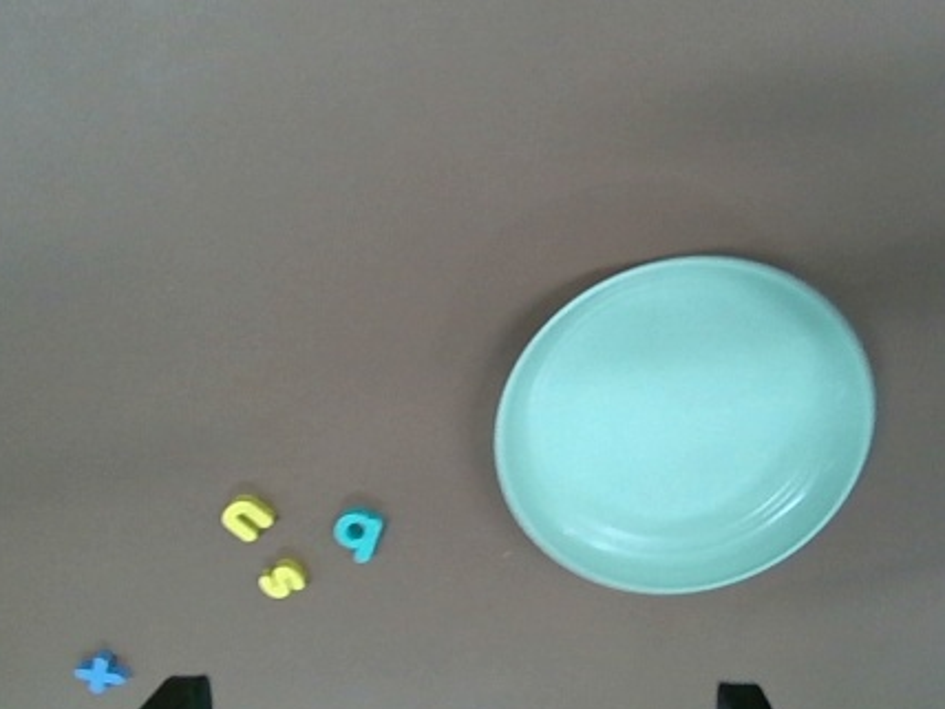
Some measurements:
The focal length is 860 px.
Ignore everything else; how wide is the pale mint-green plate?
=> ~198 millimetres
